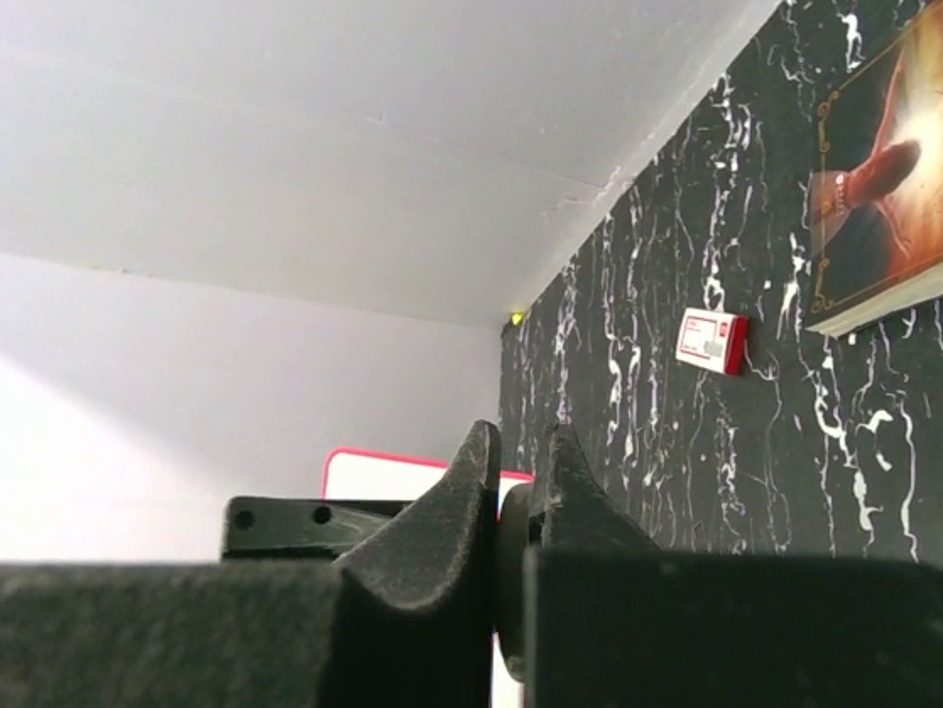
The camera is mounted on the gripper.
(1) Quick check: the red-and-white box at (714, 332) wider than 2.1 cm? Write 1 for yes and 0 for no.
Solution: 1
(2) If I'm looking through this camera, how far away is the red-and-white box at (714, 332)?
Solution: Its depth is about 49 cm.
